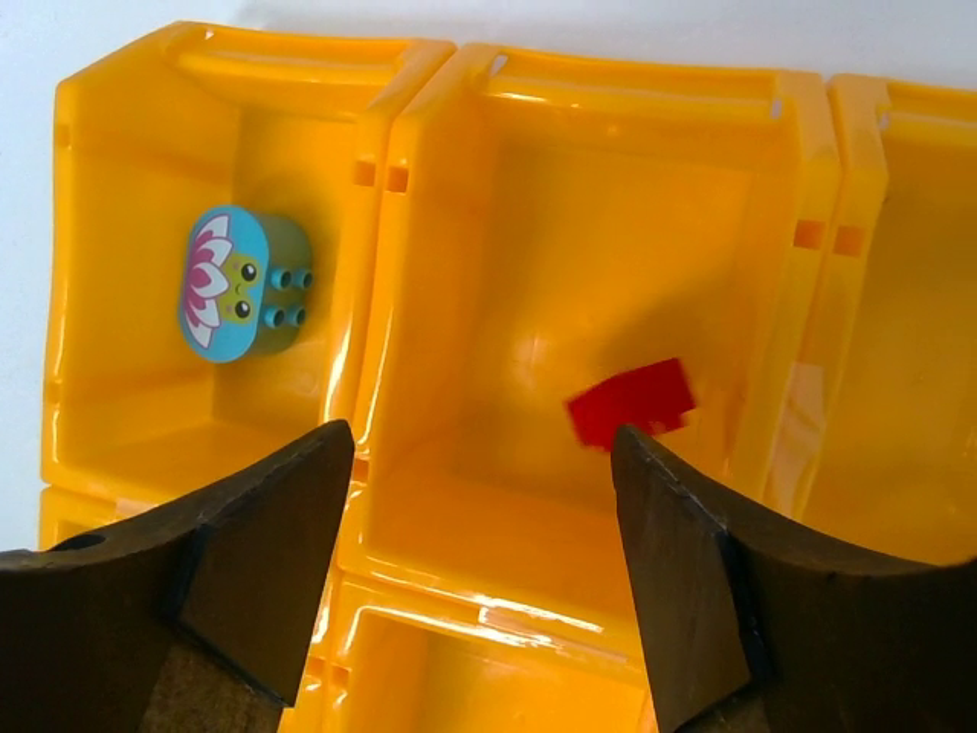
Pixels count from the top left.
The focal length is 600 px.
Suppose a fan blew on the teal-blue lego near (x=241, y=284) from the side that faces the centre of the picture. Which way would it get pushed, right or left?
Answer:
Left.
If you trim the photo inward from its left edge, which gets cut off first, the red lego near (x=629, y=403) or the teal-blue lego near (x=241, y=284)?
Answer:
The teal-blue lego.
